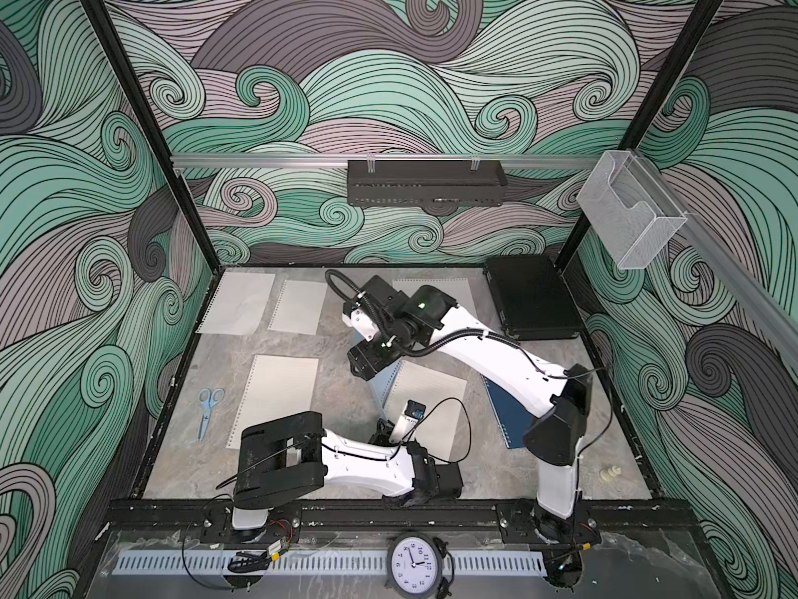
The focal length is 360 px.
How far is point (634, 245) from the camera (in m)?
0.79
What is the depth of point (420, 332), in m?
0.54
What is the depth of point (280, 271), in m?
1.23
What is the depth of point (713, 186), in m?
0.72
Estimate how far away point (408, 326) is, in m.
0.52
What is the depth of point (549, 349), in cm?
102.1
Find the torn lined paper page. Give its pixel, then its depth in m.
(238, 304), 1.128 m
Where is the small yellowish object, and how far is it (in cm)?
(607, 475), 78.9 cm
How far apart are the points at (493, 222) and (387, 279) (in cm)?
38.3
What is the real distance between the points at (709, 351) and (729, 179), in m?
0.34
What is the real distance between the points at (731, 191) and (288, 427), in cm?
89.3
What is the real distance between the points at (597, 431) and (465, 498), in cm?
37.2
